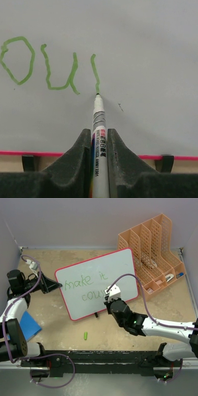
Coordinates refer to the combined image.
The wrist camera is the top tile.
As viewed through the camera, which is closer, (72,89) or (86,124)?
(72,89)

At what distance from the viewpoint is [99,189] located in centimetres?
8.9

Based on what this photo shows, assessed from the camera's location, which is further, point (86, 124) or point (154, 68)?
point (86, 124)

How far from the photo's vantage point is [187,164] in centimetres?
28.5

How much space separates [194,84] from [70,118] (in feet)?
0.42

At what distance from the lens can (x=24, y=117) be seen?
229 mm

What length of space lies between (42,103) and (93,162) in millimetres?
128

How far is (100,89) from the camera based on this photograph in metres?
0.22

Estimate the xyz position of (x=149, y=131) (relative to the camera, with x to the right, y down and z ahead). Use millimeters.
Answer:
(55, 35, 242)

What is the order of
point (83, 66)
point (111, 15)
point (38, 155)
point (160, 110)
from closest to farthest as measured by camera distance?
point (111, 15), point (83, 66), point (160, 110), point (38, 155)

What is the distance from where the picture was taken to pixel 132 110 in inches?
8.99

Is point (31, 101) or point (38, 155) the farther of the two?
point (38, 155)

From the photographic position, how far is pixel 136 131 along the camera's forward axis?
242 millimetres

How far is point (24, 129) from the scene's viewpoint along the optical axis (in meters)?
0.24

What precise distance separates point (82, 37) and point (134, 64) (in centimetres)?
5.2

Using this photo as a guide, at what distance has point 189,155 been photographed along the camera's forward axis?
26.1cm

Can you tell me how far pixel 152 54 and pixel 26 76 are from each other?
11.7 centimetres

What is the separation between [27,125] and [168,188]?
0.22m

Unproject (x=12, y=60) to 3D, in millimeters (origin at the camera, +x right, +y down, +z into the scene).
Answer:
(-77, -34, 200)

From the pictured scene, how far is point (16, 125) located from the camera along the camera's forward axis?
0.765ft

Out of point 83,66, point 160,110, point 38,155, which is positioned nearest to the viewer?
point 83,66

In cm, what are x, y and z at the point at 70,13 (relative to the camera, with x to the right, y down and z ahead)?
(-2.3, -6.8, 18.3)

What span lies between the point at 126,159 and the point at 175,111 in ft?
0.51
